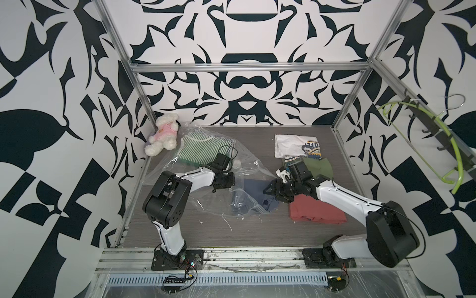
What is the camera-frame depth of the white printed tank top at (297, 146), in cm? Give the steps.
Edges: (274, 145), (320, 148)
Actual size ≈ 25.8 cm
Size in pixels = √((320 - 274)² + (148 - 145)²) = 46 px
Focal length ≈ 190 px
Distance = focal length · actual size / size in pixels = 190 · 25.8 / 46 = 106.6 cm
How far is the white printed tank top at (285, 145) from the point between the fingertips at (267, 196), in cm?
38.3
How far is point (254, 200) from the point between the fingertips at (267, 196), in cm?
6.7
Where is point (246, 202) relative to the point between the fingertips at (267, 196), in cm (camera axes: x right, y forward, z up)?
-9.6, 2.0, -3.5
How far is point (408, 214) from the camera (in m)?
0.449
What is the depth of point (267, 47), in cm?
88.7
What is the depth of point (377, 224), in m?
0.427
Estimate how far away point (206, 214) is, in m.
0.864
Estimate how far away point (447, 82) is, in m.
0.605
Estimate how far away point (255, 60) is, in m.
0.941
